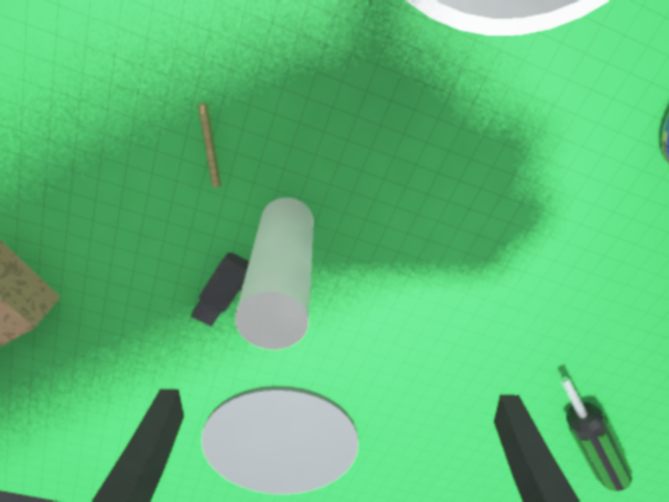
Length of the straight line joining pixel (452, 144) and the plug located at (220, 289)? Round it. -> 0.13 metres
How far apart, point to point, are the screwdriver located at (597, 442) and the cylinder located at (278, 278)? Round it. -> 0.23 metres
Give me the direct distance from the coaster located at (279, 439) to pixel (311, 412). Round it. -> 0.03 metres
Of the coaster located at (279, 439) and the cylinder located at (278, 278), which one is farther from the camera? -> the coaster
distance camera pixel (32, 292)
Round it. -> 0.22 metres
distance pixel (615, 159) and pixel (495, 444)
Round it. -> 0.19 metres
